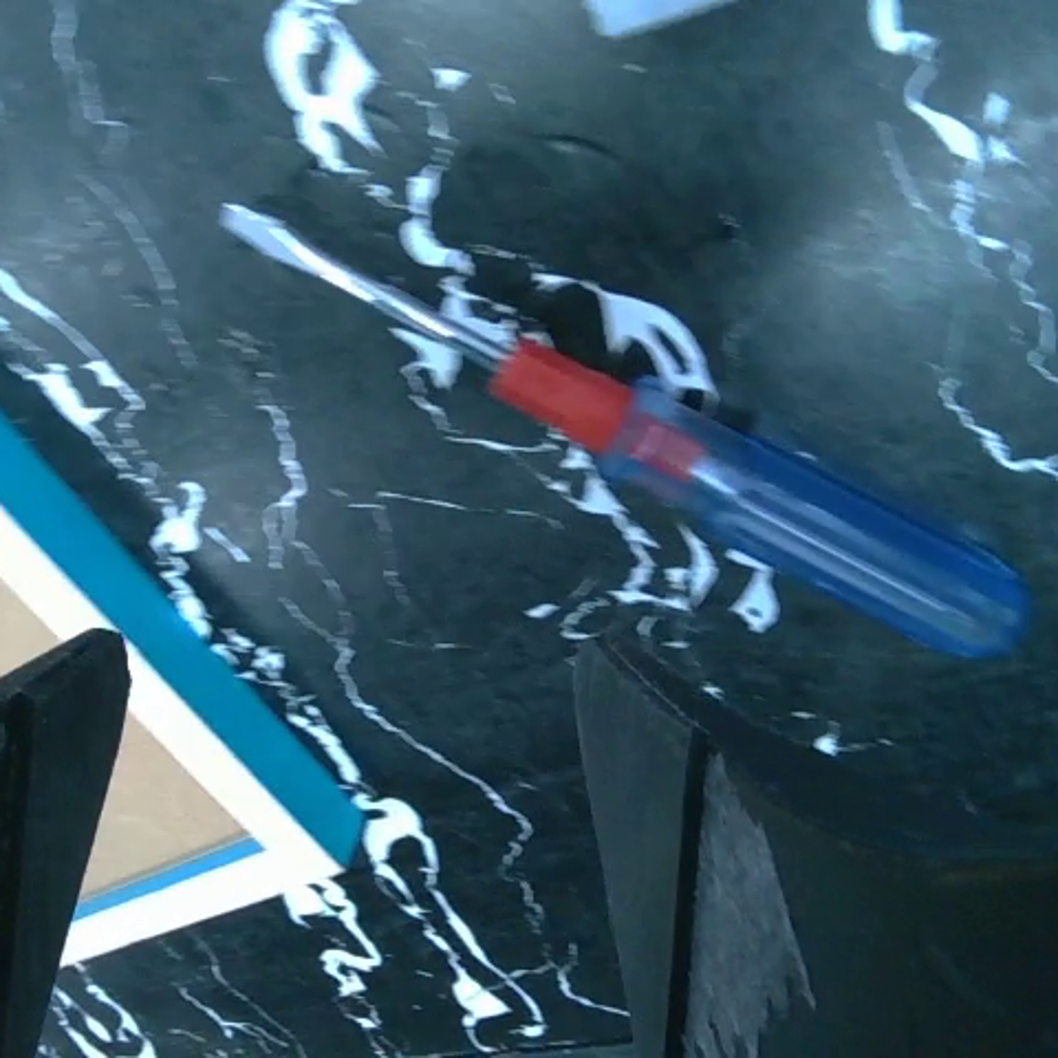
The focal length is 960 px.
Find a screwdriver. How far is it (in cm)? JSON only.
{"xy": [759, 497], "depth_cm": 17.1}
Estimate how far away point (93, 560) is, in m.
0.224
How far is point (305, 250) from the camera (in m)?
0.182
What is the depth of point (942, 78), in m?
0.143
